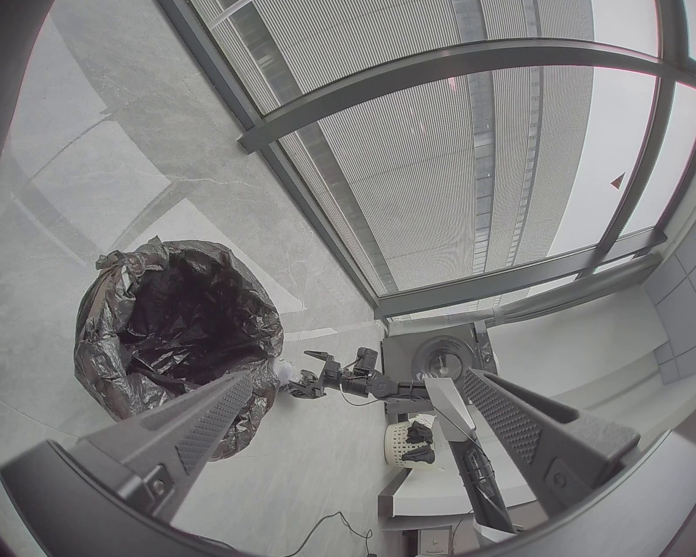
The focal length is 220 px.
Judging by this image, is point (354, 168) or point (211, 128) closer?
point (211, 128)

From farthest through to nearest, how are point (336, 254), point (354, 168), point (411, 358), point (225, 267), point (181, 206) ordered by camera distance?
1. point (411, 358)
2. point (336, 254)
3. point (354, 168)
4. point (181, 206)
5. point (225, 267)

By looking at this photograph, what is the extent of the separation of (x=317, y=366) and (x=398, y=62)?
983 millimetres

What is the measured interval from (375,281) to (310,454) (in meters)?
1.03

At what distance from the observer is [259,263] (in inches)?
24.28

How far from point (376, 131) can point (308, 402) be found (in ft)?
3.05

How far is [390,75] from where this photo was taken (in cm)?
44.9

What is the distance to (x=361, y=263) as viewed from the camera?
1.29 metres

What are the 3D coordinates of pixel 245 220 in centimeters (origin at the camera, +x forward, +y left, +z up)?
(59.0, 28.9, 15.9)

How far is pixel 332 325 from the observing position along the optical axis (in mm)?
956

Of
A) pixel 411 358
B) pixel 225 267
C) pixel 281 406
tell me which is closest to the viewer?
pixel 225 267

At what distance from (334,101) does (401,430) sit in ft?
5.47

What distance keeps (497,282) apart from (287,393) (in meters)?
1.44

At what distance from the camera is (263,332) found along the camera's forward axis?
29.1cm

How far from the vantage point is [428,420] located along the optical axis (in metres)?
1.22

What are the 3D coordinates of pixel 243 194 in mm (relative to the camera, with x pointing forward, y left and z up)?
(592, 305, 240)

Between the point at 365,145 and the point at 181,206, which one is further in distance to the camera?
the point at 365,145

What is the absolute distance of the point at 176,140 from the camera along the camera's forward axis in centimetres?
38.6

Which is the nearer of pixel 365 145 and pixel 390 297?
pixel 365 145

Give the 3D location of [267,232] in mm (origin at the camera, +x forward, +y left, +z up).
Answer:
(672, 251, 140)

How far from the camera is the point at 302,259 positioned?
836 mm

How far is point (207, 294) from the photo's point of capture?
272 mm

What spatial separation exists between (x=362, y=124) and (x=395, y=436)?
1.63 metres
